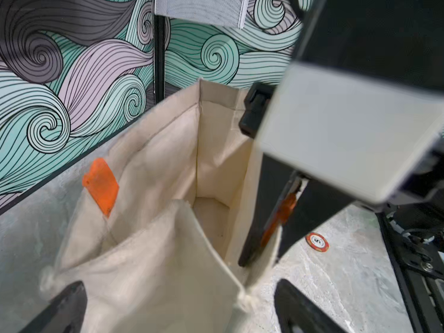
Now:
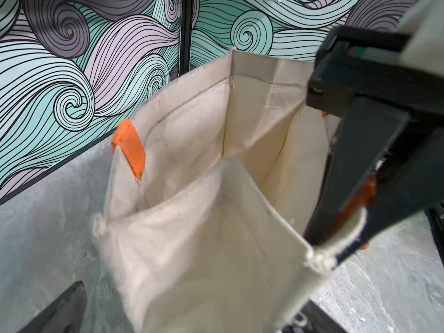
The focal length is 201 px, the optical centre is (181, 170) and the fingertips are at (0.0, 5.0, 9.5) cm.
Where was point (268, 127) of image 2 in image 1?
[234, 147]
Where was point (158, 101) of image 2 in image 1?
[136, 131]
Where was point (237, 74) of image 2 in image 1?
[205, 100]
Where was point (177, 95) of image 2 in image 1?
[154, 123]
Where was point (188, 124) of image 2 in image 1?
[165, 148]
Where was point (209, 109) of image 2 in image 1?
[182, 133]
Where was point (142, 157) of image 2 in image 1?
[113, 191]
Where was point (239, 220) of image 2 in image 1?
[194, 251]
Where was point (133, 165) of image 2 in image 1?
[100, 203]
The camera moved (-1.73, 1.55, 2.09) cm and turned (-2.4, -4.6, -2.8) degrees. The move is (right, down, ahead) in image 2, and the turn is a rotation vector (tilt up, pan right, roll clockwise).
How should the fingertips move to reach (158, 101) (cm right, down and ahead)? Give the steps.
Same point in image 1: (136, 131)
Lens distortion: small, but non-square pixels can throw off triangulation
Depth ≈ 20.6 cm
Right of the camera ≈ -2.3 cm
Down from the camera ≈ -6.7 cm
From the fingertips = (right, down, depth) − fingertips = (-2.3, -6.7, 20.6) − (0.0, 5.0, 9.5) = (-2.3, -11.7, 11.1) cm
Between the fingers? no
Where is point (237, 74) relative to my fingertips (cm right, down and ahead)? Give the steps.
Same point in image 1: (205, 100)
Lens distortion: small
With the camera's turn undone = (205, 100) rotated by (2.4, 4.6, 2.8) degrees = (226, 91)
Shift in y = 91 − 74 = 17 px
Pixels from centre = 91 − 170 = -79 px
Depth = (focal length × move down − pixels from centre × move ahead) ÷ shift = (201 × 1.55 − (-79) × 2.09) ÷ 17 = (311.55 − (-165.11)) ÷ 17 = 476.66 ÷ 17 = 28.0 cm
Right of the camera ≈ 7.9 cm
Down from the camera ≈ -12.6 cm
From the fingertips = (right, down, depth) − fingertips = (7.9, -12.6, 28.0) − (0.0, 5.0, 9.5) = (7.9, -17.6, 18.5) cm
Between the fingers? no
